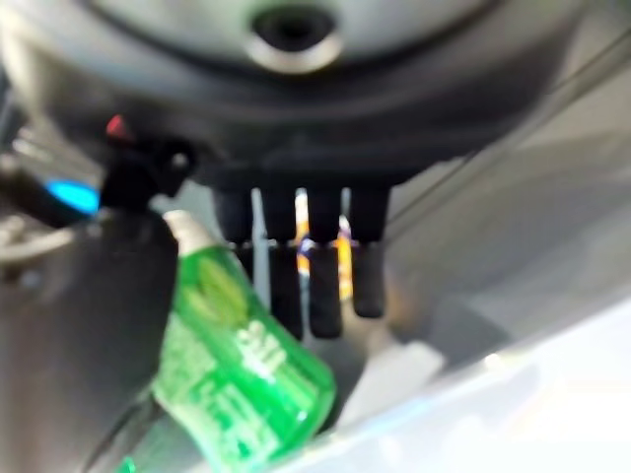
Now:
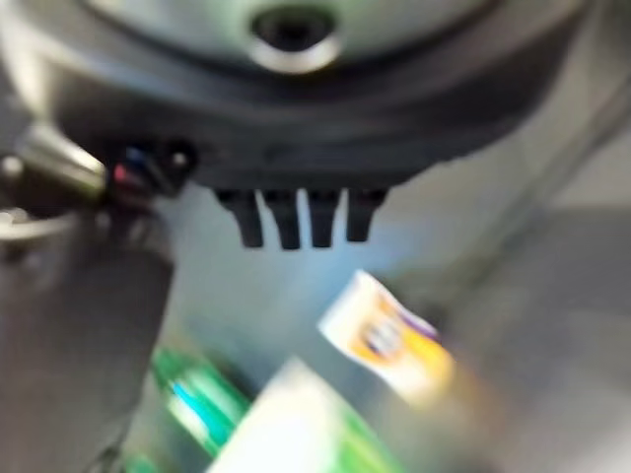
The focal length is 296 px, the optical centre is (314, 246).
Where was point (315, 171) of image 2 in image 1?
on the gripper
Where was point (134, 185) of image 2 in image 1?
on the gripper
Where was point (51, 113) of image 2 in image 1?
on the gripper
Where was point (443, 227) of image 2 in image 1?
hidden
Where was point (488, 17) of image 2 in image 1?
on the gripper
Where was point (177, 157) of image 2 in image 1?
on the gripper
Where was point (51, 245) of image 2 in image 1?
moved
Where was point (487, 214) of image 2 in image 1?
hidden
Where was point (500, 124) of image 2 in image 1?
on the gripper
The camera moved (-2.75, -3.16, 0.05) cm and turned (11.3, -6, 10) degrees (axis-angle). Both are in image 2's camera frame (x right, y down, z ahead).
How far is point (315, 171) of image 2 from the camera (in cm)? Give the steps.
In image 1: it moves with the camera, so can't triangulate
Estimated depth ≈ 7.2 cm
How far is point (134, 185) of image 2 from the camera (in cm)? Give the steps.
In image 1: it moves with the camera, so can't triangulate
Estimated depth ≈ 6.3 cm
